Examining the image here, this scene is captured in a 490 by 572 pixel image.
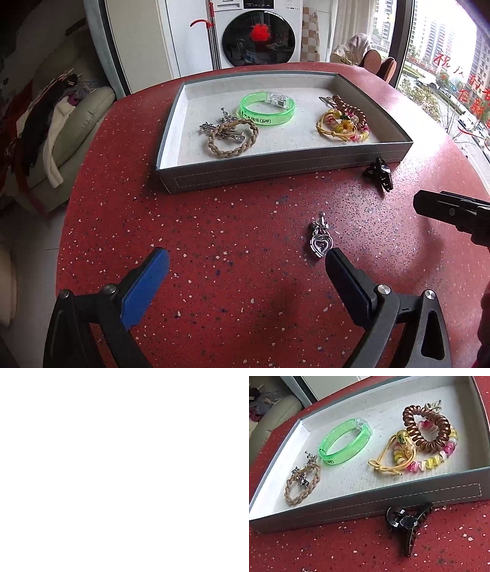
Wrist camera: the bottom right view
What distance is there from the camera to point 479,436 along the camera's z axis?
192mm

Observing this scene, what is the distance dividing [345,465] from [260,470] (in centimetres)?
28.4

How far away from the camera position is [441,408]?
0.247m

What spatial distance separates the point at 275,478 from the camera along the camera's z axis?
0.325 m

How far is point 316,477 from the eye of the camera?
0.890 feet

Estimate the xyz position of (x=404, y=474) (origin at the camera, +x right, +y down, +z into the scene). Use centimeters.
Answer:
(3.2, 0.0, 20.7)

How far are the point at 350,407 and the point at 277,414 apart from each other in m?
0.820

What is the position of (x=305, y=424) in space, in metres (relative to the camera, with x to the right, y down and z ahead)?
(-0.119, -0.092, 0.397)

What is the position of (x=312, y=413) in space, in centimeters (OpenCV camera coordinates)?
(-10.3, -10.7, 38.1)

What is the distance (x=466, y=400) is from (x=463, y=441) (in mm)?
78

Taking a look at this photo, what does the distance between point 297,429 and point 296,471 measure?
0.110 m

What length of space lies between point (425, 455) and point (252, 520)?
0.213 meters

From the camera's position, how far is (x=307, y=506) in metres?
0.198

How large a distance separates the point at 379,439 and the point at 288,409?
0.977 metres

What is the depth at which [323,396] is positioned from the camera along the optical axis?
1139 mm

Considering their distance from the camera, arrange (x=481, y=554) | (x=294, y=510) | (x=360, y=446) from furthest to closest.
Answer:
(x=360, y=446), (x=294, y=510), (x=481, y=554)

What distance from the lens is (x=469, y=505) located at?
0.157 meters

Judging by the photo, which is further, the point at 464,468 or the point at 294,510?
the point at 294,510

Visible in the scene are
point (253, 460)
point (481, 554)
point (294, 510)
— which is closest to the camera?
point (481, 554)

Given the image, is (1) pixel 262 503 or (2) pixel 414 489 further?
(1) pixel 262 503

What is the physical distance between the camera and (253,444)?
979mm

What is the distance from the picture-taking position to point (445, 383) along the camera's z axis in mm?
289

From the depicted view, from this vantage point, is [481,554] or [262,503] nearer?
[481,554]
